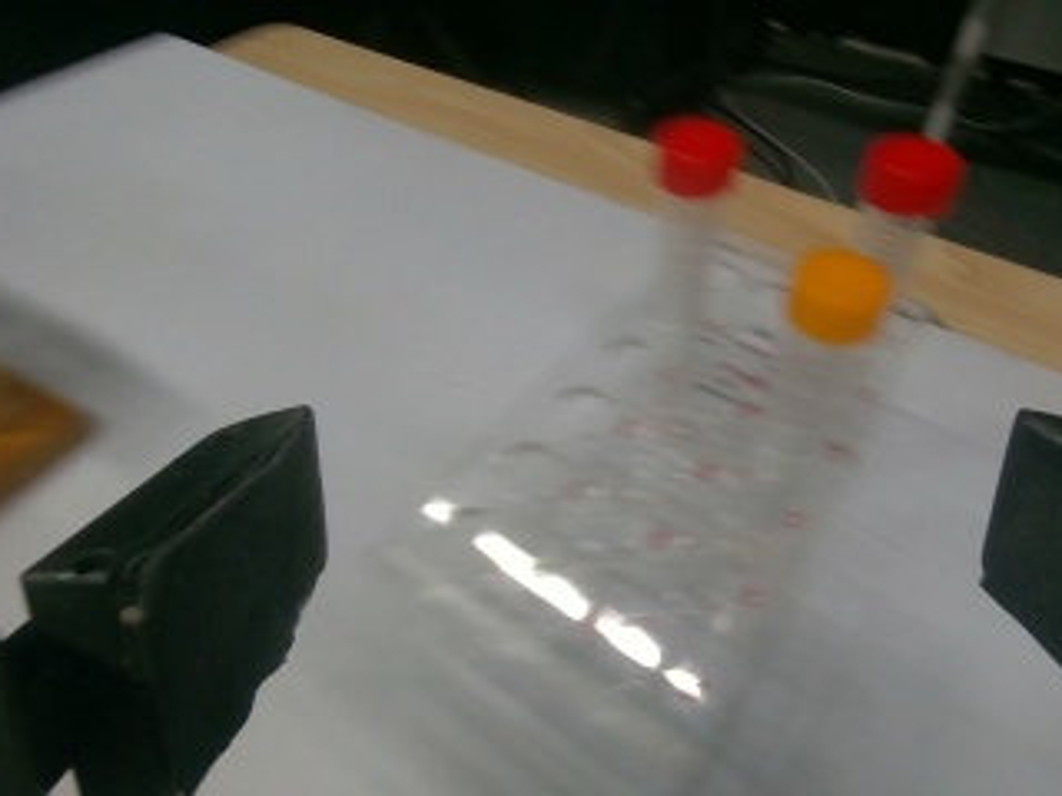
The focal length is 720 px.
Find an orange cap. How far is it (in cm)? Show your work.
Position in the image: (841, 283)
Edge pixels: (794, 279), (880, 314)
Size in pixels = √((880 − 794)² + (314 − 279)²) = 93 px
Real size ≈ 1.9 cm
Distance = focal length × real size / size in pixels = 720 × 1.9 / 93 = 14.7 cm
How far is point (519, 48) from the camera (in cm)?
148.2
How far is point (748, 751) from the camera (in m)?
0.20
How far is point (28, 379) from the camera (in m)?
0.28
